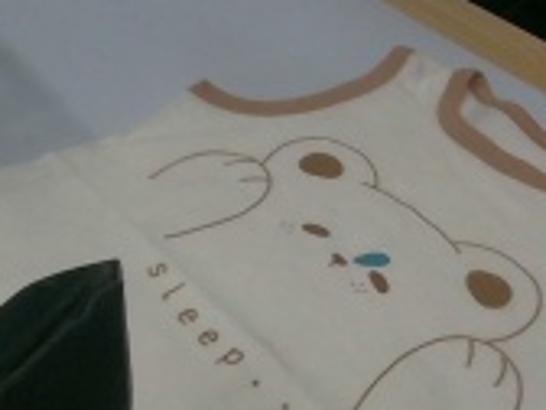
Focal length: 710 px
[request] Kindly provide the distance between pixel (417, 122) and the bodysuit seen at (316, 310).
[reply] ~15.8 cm.
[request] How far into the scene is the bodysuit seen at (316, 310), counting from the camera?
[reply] ~29.3 cm.
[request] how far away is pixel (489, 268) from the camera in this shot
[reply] ~31.4 cm.
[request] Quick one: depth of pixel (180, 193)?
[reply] ~34.9 cm.
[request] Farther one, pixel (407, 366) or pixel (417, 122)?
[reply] Pixel (417, 122).
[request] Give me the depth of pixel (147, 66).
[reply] ~43.9 cm.
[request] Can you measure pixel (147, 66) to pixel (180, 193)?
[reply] ~12.2 cm.
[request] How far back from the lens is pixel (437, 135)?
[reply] ~39.5 cm.
